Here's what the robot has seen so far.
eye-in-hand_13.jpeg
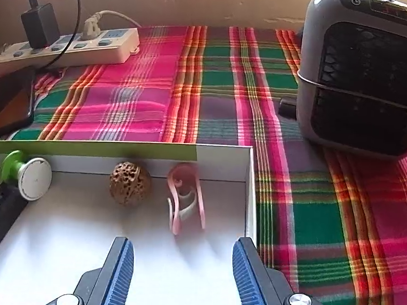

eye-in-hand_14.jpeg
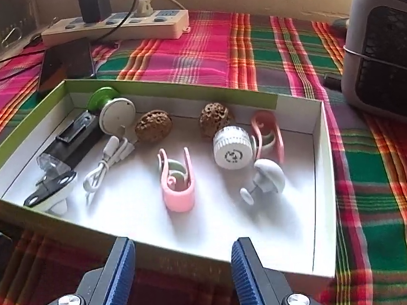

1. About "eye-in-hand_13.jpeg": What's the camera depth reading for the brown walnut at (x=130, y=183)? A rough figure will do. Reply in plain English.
Looks like 19 centimeters.
